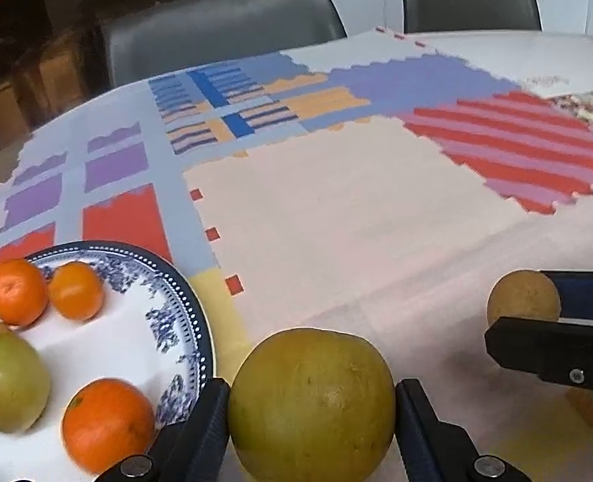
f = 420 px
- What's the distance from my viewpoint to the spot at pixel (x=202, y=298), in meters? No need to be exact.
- Approximately 0.22 meters.
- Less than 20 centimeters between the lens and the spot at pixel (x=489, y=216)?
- no
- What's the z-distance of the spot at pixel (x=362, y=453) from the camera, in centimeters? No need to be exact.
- 10 centimeters.
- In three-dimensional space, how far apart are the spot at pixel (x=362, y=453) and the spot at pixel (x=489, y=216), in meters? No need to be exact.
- It comes to 0.20 meters.
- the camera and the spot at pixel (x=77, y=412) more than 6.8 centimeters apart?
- yes
